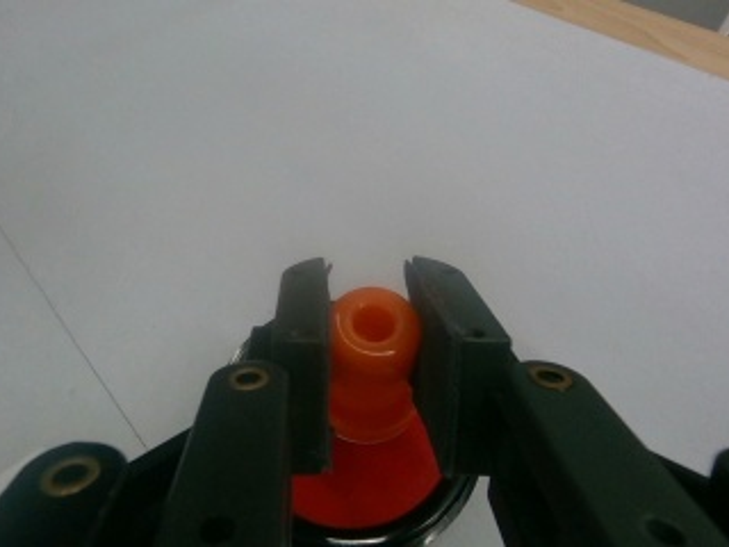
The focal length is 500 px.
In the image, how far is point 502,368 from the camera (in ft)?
0.249

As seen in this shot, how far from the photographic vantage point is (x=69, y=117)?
0.217 m

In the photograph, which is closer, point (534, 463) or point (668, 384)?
point (534, 463)

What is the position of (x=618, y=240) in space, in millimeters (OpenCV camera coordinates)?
(90, -12, 184)

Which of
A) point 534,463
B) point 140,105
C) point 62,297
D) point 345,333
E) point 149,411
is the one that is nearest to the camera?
point 534,463

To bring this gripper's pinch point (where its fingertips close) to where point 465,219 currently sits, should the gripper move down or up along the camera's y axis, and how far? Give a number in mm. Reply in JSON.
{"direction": "up", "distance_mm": 26}

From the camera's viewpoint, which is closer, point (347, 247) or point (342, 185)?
point (347, 247)

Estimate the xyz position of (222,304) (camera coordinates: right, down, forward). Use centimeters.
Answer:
(-4.7, 1.0, 15.8)

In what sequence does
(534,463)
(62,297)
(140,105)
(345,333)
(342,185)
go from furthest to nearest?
1. (140,105)
2. (342,185)
3. (62,297)
4. (345,333)
5. (534,463)

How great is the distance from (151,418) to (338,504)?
5.9 centimetres

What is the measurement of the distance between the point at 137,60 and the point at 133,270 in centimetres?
14.3

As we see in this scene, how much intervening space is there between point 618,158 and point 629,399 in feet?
0.367

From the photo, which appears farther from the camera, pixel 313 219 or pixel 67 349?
pixel 313 219

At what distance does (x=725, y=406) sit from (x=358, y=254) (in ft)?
0.379

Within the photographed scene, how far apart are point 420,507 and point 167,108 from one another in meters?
0.200

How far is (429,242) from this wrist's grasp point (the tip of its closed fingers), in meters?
0.073

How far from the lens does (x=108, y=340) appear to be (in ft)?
0.485

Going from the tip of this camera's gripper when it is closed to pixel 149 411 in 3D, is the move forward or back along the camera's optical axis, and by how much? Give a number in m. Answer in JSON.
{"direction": "forward", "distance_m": 0.022}

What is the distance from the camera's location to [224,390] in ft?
0.216

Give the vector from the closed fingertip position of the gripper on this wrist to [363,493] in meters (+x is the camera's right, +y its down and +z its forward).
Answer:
(0.000, 0.044, 0.001)

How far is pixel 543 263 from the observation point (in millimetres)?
176

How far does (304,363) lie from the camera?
2.94 inches

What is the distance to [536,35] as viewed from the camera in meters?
0.277

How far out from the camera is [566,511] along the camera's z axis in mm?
53

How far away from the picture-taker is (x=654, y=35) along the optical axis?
1.042ft

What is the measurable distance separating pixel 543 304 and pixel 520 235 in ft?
0.099

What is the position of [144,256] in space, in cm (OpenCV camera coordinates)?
(-7.8, -0.6, 16.9)
